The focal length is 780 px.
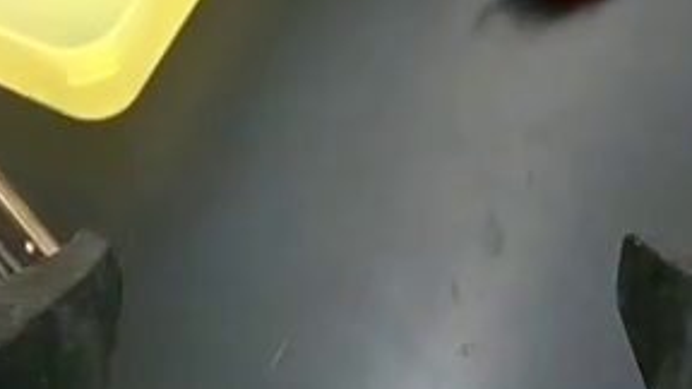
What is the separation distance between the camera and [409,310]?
0.30 metres

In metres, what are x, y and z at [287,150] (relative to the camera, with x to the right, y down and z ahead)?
(-0.024, -0.018, 0.315)

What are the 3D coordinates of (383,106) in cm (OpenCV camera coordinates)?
(1.5, -3.7, 32.8)

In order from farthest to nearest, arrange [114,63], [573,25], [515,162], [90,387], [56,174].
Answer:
[573,25] → [515,162] → [56,174] → [114,63] → [90,387]

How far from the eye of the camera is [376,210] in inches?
12.21

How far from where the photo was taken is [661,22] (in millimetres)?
359

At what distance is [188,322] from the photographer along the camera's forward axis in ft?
0.94

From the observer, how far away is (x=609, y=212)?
1.053ft

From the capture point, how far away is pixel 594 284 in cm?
30.9

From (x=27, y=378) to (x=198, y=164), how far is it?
234 millimetres

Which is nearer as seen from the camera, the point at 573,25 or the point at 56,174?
the point at 56,174

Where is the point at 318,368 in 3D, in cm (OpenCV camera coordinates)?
(-1.0, 6.2, 28.5)

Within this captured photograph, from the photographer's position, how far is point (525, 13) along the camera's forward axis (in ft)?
1.16

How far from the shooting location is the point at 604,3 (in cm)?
36.0

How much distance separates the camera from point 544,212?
1.043 feet

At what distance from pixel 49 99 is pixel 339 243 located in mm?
128

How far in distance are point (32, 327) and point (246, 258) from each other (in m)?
0.22

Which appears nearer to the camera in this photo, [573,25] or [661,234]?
[661,234]

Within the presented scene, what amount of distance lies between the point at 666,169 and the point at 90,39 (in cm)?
24.9

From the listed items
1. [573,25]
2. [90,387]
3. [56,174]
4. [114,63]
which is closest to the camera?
[90,387]

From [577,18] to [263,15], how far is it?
143 mm

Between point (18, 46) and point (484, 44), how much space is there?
195 mm

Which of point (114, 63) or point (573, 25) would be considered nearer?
point (114, 63)
